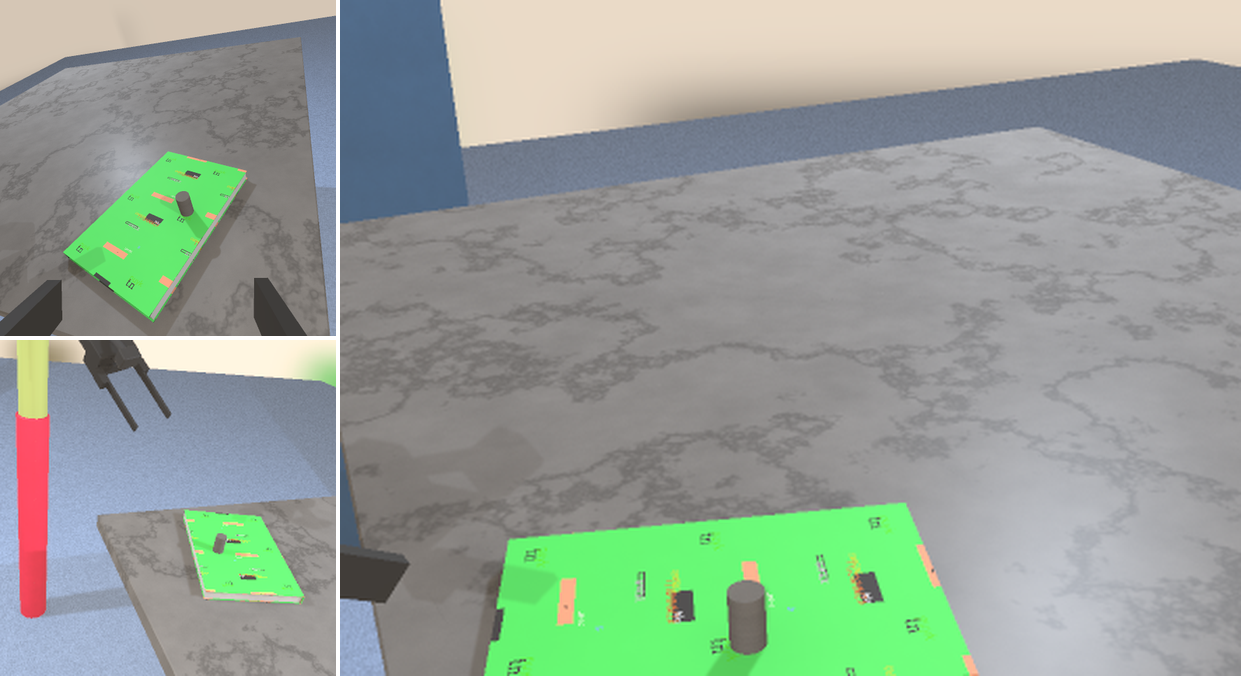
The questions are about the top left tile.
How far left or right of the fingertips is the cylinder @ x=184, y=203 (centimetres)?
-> right by 0.8 cm
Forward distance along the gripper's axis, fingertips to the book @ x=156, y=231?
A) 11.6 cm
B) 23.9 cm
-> B
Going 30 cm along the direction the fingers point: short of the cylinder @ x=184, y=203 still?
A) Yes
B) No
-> B
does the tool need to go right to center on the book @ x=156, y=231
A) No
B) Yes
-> A
